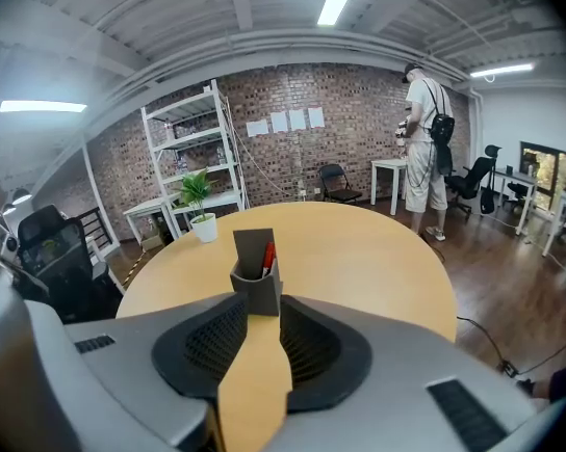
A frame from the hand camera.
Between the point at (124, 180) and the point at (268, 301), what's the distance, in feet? 11.5 feet
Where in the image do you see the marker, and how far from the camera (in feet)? (267, 257), 1.0 feet
